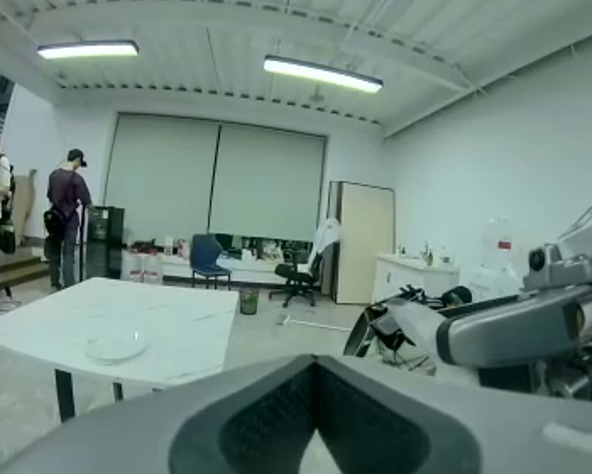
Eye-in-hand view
What's the spatial distance between point <310, 105> and the table at pixel <183, 320>, in m?
=> It comes to 3.80 m.
What's the spatial distance between point <498, 48> and the plate at pixel <115, 344>, in m?
=> It comes to 3.25 m.
What's the spatial distance between point <115, 158> and point <217, 136>, in m?
=> It comes to 1.72 m.
What's the spatial distance between point <131, 268> and point <202, 158>, in m?
=> It comes to 1.95 m.
How much farther from the camera is point <202, 158> than point <131, 268>, in m?
=> Point <202, 158> sits 0.69 m further back.
Depth to the plate at pixel <115, 344>, please. In m, please.
=> About 0.57 m.
What depth would a depth sensor at the camera report for point <217, 136>, in m?
=> Point <217, 136> sits about 3.85 m away.
the table at pixel <183, 320> vs point <115, 158>, which is further away
=> The more distant is point <115, 158>.
